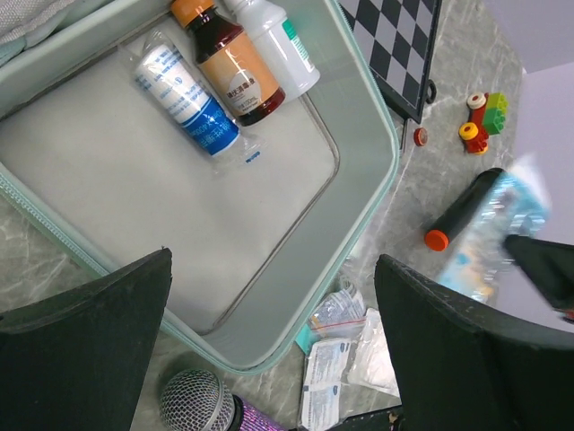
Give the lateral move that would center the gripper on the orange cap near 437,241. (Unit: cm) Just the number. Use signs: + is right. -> +22.5
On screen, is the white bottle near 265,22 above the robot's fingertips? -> yes
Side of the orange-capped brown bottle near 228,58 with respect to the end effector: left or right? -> left
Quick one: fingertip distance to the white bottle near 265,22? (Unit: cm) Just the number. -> 20.9
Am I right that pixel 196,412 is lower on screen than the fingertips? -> yes
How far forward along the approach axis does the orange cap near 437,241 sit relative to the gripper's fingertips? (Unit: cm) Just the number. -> 22.0
